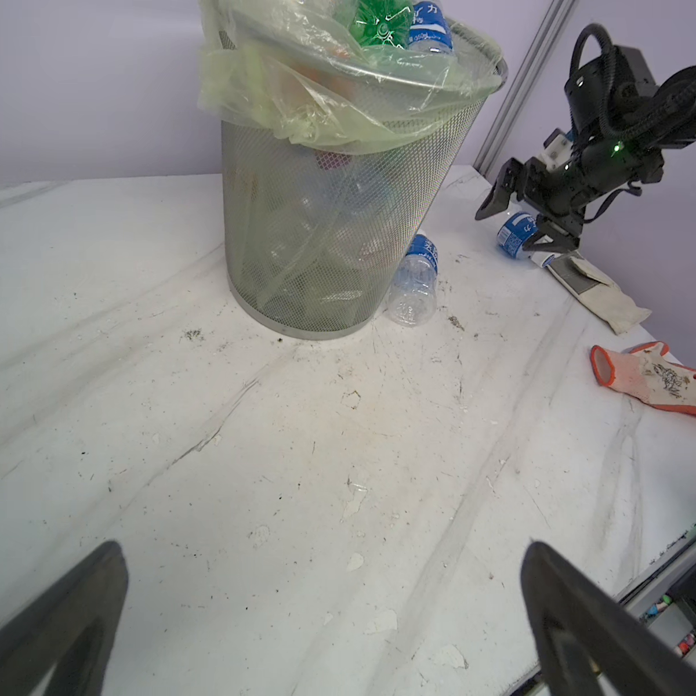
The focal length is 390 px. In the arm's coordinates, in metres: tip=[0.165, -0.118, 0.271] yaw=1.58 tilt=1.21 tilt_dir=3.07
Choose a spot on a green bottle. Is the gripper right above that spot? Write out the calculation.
Green bottle: at (390, 27)
Where the gripper would land: (248, 670)
Offset right in the picture ≈ 0.050 m
Offset up in the picture ≈ 0.365 m
Picture right, in the arm's axes = (cos(yaw), sin(yaw)) = (cos(1.58), sin(1.58)) = (-0.009, 1.000)
Picture up, in the arm's axes = (-sin(yaw), cos(yaw)) = (-1.000, -0.009)
Move = offset right × picture right + offset up × picture up = 0.050 × (-0.009, 1.000) + 0.365 × (-1.000, -0.009) = (-0.365, 0.047) m
Goal = tip + move = (0.165, -0.118) + (-0.365, 0.047) = (-0.200, -0.071) m
Distance to move = √((-0.365)² + 0.047²) = 0.368 m
Lined up (within 0.02 m)? 0.368 ≥ 0.02, so no
